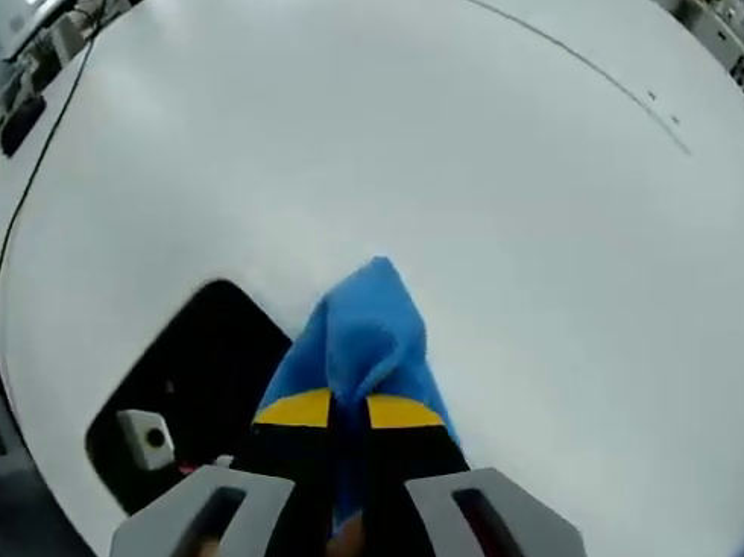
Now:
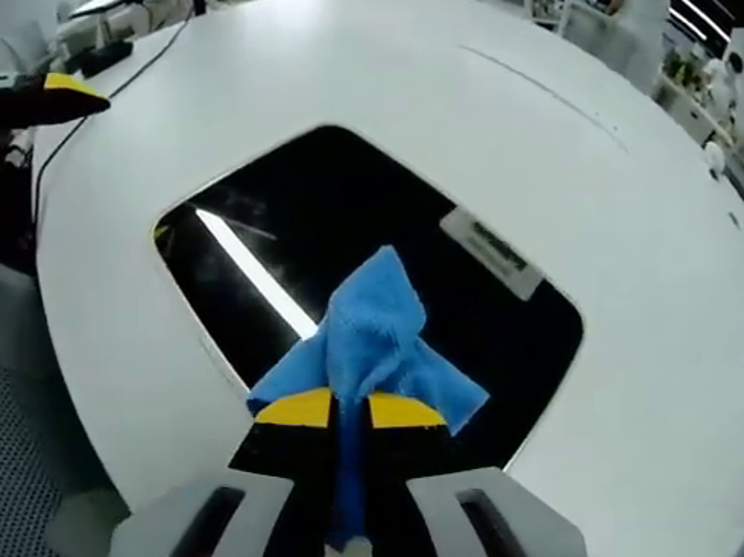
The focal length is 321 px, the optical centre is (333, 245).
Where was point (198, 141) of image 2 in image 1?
[87, 306]
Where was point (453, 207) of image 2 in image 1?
hidden
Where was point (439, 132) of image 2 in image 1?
[397, 248]
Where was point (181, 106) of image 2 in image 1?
[70, 229]
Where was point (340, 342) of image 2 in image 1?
moved
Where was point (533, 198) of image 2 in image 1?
[540, 366]
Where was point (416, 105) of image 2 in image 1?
[363, 176]
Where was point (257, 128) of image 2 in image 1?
[136, 281]
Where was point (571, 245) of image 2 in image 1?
[573, 436]
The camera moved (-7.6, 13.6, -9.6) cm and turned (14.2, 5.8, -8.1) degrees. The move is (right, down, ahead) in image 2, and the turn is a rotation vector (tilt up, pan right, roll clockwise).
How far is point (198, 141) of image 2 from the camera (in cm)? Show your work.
In image 1: (87, 306)
Lens distortion: too large to triangulate
Estimated depth ≈ 23.1 cm
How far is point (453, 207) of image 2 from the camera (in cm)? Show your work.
In image 1: hidden, so can't triangulate
Estimated depth ≈ 19.1 cm
